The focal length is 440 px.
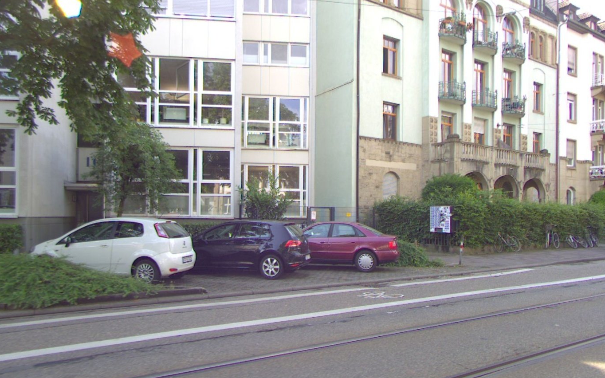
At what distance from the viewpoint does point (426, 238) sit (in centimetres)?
1939

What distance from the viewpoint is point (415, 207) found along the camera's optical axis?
19517mm

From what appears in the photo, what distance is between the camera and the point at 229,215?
61.4ft

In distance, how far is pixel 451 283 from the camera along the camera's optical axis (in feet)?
33.4

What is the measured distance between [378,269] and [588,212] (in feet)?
55.9

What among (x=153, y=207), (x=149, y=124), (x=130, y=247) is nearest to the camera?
(x=130, y=247)

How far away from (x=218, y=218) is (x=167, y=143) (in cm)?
377

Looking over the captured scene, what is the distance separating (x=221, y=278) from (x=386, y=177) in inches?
623

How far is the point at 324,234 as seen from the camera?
508 inches

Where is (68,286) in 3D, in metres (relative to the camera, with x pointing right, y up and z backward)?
(-4.05, -1.63, -7.24)

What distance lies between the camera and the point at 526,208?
20.5m

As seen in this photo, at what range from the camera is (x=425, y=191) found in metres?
20.4

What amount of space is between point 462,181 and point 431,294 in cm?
1237

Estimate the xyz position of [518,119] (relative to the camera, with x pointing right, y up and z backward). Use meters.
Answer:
(14.51, 4.49, -30.84)

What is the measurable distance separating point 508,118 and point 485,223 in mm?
14381

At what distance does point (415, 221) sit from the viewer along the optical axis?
19536 millimetres

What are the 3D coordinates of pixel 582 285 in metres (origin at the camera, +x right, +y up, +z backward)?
(6.15, -2.06, -10.03)

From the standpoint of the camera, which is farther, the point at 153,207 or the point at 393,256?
the point at 153,207

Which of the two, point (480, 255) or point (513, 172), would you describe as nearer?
point (480, 255)

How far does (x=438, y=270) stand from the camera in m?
12.6

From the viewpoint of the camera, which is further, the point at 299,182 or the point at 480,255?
the point at 299,182

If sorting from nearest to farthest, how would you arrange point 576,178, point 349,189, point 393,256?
point 393,256 → point 349,189 → point 576,178

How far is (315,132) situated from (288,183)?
21.3ft
